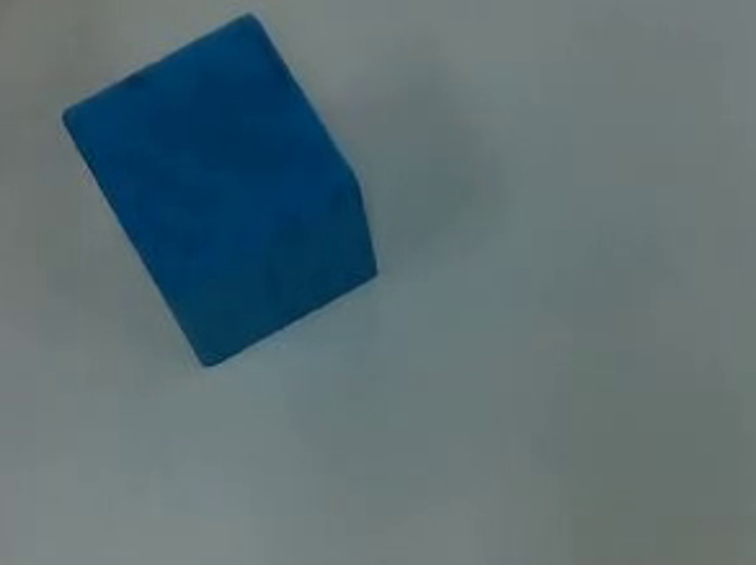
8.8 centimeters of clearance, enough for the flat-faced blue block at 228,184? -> yep
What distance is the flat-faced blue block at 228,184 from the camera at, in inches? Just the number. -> 13.7
